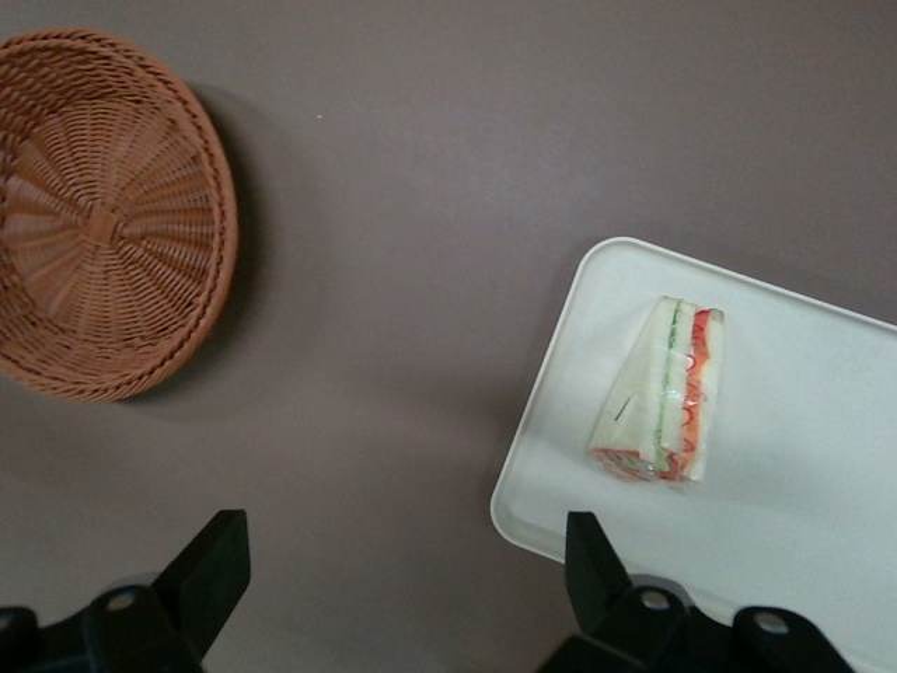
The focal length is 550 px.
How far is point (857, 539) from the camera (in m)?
0.419
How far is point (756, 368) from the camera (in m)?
0.416
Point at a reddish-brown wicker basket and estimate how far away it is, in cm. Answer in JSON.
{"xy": [119, 206], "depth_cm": 46.2}
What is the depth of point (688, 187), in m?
0.409
